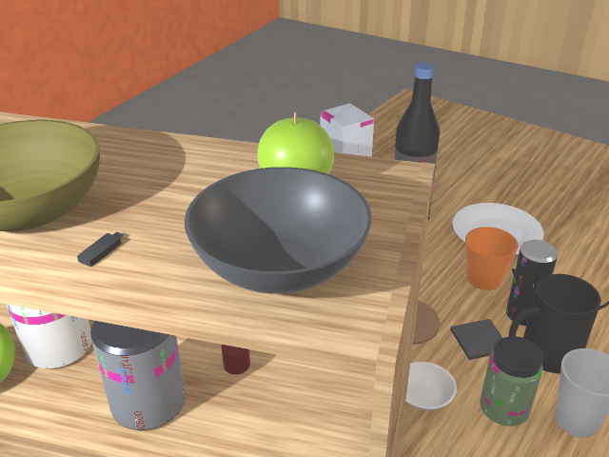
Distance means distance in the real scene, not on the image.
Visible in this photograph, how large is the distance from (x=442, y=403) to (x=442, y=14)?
3.852m

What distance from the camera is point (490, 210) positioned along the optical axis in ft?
4.234

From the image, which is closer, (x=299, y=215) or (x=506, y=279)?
(x=299, y=215)

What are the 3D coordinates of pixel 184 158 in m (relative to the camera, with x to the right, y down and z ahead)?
(-0.123, -0.071, 0.692)

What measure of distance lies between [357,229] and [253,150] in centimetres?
20.6

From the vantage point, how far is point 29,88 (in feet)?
10.672

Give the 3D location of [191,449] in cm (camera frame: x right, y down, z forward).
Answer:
(-10.5, 20.6, 63.4)

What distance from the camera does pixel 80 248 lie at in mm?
570

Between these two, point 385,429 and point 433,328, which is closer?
point 385,429

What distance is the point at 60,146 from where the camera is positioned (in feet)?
2.135

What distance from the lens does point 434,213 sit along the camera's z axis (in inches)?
51.27

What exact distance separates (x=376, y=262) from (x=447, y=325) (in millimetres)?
542

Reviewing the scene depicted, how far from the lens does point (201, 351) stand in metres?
0.735

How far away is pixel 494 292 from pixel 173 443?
653 mm

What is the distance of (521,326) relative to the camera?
1.053 meters

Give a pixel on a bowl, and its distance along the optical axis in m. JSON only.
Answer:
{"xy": [429, 387], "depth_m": 0.950}

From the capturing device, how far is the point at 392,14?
178.27 inches
